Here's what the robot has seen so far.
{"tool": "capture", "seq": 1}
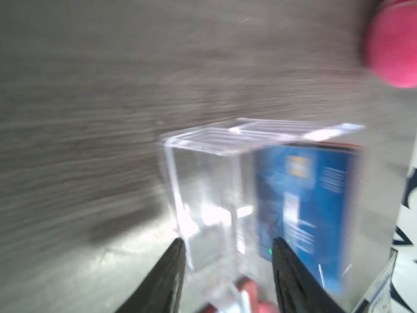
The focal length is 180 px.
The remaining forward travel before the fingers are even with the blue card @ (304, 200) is 1.6 centimetres.
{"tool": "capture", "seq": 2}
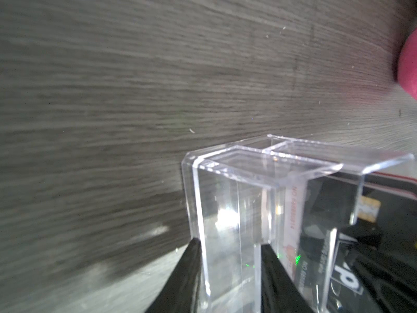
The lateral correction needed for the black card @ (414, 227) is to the right.
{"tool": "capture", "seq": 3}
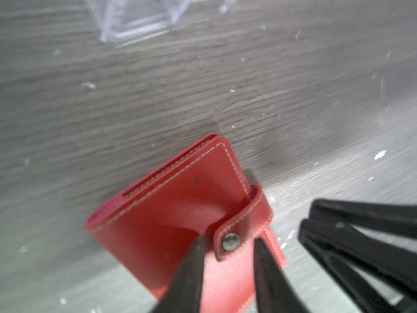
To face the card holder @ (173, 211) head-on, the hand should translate 2.5 centimetres to the left and 2.3 centimetres up.
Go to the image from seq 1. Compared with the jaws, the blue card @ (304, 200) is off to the right.
